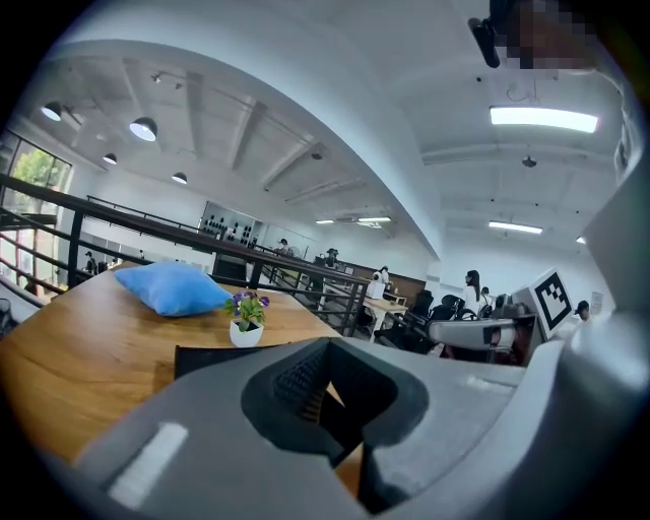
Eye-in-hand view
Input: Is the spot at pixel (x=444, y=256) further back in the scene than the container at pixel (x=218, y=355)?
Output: Yes
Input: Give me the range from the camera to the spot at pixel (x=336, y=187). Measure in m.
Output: 4.2
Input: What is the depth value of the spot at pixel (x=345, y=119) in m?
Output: 1.2
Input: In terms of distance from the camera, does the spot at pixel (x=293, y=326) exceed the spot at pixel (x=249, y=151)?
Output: No
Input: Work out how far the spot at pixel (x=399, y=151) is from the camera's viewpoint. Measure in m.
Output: 1.9
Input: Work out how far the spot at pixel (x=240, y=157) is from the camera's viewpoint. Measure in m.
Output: 4.0
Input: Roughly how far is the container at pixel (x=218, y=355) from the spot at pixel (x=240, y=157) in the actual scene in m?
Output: 5.8
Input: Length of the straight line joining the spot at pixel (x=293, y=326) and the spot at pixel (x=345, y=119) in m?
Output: 1.8
